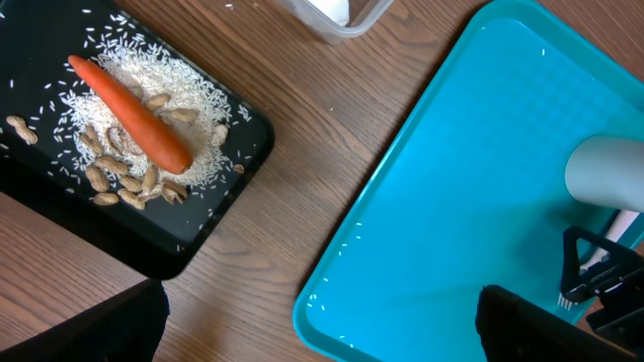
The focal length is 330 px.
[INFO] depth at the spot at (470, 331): 0.384 meters.
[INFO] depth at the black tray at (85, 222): 0.304 meters.
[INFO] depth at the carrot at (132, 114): 0.277 meters.
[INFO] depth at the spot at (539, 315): 0.072 meters.
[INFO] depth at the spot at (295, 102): 0.315 meters.
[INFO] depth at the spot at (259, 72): 0.307 meters.
